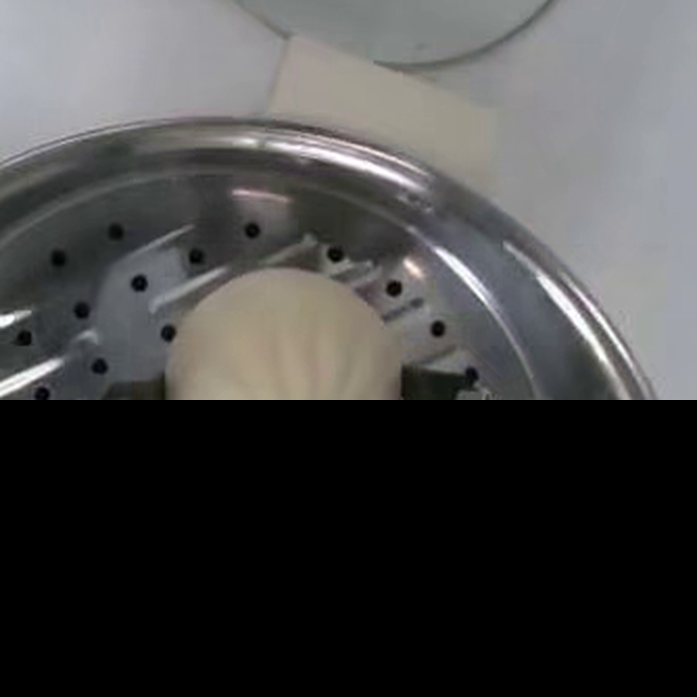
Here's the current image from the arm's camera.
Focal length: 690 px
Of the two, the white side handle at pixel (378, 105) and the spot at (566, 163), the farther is the spot at (566, 163).
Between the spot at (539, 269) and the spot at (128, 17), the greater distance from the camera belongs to the spot at (128, 17).
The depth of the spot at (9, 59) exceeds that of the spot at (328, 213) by 137 mm.
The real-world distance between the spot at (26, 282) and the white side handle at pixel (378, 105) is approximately 153 mm.
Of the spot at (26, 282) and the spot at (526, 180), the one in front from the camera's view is the spot at (26, 282).
